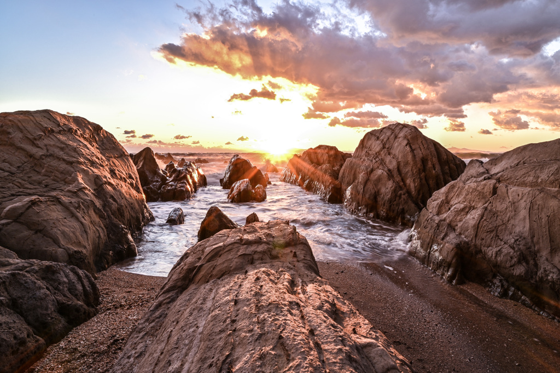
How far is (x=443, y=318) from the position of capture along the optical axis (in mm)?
3639

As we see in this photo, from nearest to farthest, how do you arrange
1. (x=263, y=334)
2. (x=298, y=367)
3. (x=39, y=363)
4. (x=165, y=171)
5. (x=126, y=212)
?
(x=298, y=367), (x=263, y=334), (x=39, y=363), (x=126, y=212), (x=165, y=171)

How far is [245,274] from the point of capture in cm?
283

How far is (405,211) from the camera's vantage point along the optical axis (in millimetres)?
9047

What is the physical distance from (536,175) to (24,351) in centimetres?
788

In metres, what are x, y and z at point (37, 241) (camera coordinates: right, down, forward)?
(-3.78, 0.85, 3.84)

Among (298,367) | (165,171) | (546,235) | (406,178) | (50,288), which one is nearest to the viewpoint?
(298,367)

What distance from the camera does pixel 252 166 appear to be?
18.8 meters

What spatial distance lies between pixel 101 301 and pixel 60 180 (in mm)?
3148

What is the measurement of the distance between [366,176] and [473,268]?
651 centimetres

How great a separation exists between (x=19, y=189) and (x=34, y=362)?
362cm

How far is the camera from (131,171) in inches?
336

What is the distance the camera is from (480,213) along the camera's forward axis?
508cm

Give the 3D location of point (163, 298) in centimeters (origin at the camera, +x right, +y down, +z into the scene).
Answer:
(-137, 131, 288)

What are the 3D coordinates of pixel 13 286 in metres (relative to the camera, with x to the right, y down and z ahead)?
(-2.93, 1.10, 2.72)

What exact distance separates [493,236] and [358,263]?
261 centimetres

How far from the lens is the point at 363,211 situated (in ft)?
34.6

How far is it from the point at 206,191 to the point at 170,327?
15879 mm

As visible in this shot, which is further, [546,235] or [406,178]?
[406,178]

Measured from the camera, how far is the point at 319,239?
25.1 feet

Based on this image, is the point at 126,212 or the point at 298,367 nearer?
the point at 298,367

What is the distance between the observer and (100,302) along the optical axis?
356cm

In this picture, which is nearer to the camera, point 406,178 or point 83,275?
point 83,275
